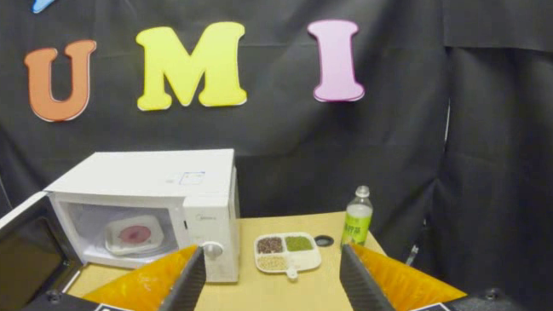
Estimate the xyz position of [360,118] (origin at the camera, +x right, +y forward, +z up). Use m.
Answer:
(0.277, 0.868, 0.138)

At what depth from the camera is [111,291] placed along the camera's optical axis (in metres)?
0.08

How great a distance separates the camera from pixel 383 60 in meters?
0.81

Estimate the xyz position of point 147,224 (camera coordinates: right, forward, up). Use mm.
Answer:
(-345, 661, -216)

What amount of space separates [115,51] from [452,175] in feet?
4.23

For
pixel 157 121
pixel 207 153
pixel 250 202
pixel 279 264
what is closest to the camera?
pixel 279 264

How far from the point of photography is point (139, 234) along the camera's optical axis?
61.6 centimetres

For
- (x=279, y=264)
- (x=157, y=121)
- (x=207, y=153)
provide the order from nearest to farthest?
(x=279, y=264)
(x=207, y=153)
(x=157, y=121)

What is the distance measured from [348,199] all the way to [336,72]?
0.51 metres

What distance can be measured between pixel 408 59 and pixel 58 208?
1.12 metres

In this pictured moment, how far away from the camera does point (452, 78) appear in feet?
2.71

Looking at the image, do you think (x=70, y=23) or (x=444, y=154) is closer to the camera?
(x=70, y=23)

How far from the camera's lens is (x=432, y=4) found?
73.0 centimetres

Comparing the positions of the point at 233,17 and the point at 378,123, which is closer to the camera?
the point at 233,17

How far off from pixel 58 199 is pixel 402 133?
104.3 cm

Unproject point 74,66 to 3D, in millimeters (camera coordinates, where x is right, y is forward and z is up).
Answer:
(-653, 661, 324)

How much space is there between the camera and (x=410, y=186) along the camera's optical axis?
3.209ft

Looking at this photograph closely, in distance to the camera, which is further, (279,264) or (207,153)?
(207,153)

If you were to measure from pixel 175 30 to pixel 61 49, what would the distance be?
414 millimetres

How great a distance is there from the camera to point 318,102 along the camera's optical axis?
0.84 metres

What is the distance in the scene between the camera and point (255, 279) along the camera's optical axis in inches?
22.04

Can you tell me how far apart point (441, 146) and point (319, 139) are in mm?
511

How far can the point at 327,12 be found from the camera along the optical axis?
2.464 feet
